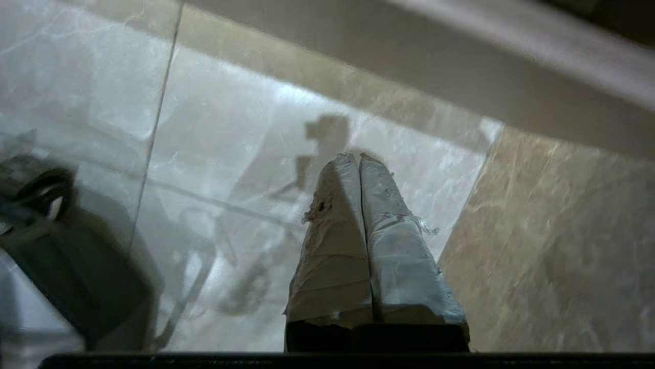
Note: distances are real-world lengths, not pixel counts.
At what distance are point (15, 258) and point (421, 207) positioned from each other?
1.843 ft

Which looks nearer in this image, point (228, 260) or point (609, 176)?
point (609, 176)

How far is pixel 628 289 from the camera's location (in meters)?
0.300

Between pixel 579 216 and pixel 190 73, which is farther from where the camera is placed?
pixel 190 73

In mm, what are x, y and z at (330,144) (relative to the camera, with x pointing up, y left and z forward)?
(66, -3, 549)

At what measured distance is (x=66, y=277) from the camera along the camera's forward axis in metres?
0.411

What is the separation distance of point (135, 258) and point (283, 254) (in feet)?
0.917

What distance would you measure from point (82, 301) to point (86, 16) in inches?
16.01

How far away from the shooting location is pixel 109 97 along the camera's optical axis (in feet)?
1.708

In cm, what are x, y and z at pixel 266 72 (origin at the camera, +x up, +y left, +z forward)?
(17.6, 9.8, 51.9)

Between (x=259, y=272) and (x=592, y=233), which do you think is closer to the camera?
(x=592, y=233)

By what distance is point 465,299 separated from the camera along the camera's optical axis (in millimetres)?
513

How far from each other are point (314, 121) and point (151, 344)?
55.8 cm

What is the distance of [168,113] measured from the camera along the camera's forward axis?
1.734 feet

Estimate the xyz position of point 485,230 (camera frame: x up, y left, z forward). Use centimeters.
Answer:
(-7.3, -24.8, 51.8)

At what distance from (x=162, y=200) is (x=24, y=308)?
240mm

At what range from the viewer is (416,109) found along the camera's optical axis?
546 millimetres

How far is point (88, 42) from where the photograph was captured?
0.495 m

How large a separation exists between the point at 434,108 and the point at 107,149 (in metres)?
0.550

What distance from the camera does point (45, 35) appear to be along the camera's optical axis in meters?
0.491

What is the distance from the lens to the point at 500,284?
45.5 centimetres
